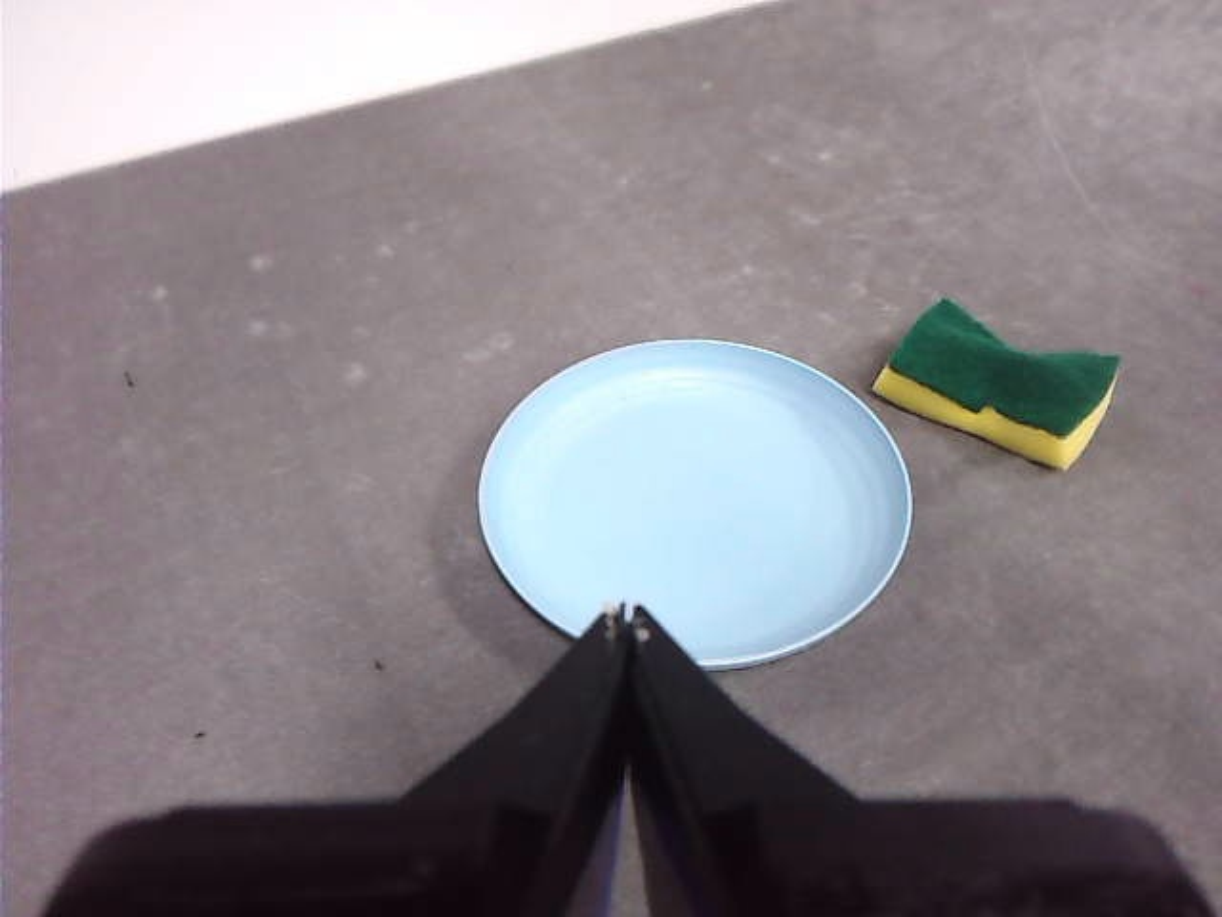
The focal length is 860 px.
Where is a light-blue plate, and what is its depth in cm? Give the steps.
Location: (701, 482)
Opposite edges: (489, 449), (901, 548)
Size in pixels = sqrt((901 - 489)**2 + (548 - 449)**2) = 424 px
True size ~ 19.9 cm
Distance = focal length * true size / size in pixels = 860 * 19.9 / 424 = 40.4 cm
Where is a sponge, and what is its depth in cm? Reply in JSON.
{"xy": [951, 373], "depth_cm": 44.4}
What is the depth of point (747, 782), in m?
0.081
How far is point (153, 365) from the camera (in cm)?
50.5
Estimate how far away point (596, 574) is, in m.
0.395
